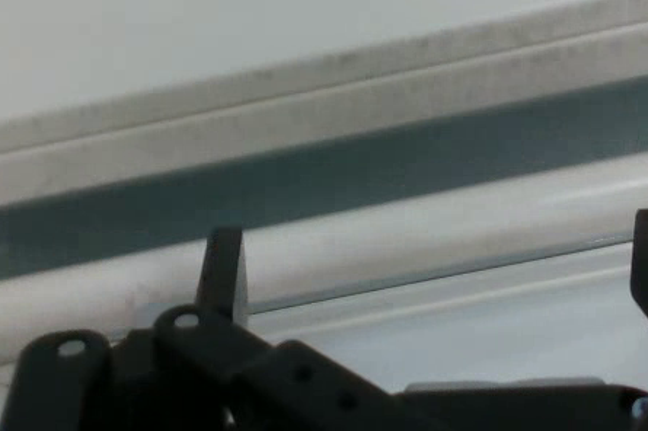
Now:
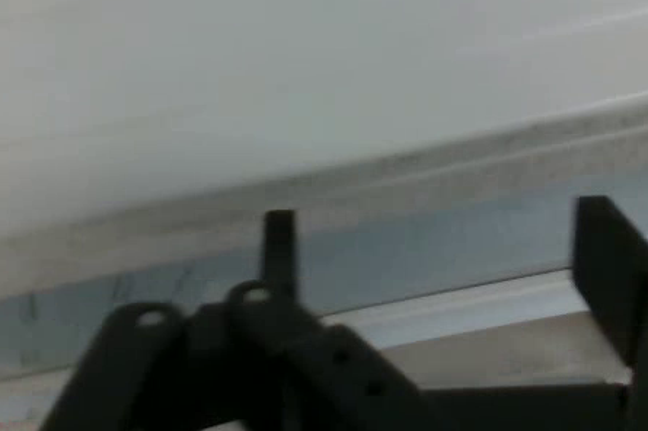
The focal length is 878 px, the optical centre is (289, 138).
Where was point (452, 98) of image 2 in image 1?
[390, 20]
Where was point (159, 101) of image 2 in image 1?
[159, 19]
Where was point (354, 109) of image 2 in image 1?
[314, 28]
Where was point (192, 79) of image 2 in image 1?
[187, 3]
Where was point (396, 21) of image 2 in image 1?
out of view
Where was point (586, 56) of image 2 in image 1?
out of view
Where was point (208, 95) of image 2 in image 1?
[199, 15]
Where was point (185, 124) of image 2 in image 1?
[180, 38]
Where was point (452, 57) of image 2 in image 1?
out of view
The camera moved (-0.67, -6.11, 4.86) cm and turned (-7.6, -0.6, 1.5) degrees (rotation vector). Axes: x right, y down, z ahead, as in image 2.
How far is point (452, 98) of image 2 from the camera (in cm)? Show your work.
Match in image 1: (390, 20)
Lens distortion: small
With the camera's turn undone = (390, 20) rotated by (7.6, 0.6, -1.5) degrees = (397, -105)
Parallax in y = -105 − 98 = -203 px
Pixels from centre = -105 − 138 = -243 px
Depth = (focal length × move down − pixels from centre × move ahead) ÷ parallax = (878 × (-6.11) − (-243) × 4.86) ÷ (-203) = (-5364.58 − (-1180.98)) ÷ (-203) = -4183.6 ÷ (-203) = 20.6 cm
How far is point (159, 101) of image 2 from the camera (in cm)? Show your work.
Match in image 1: (159, 19)
Lens distortion: small
With the camera's turn undone = (159, 19) rotated by (7.6, 0.6, -1.5) degrees = (160, -99)
Parallax in y = -99 − 101 = -200 px
Pixels from centre = -99 − 138 = -237 px
Depth = (focal length × move down − pixels from centre × move ahead) ÷ parallax = (878 × (-6.11) − (-237) × 4.86) ÷ (-200) = (-5364.58 − (-1151.82)) ÷ (-200) = -4212.76 ÷ (-200) = 21.1 cm
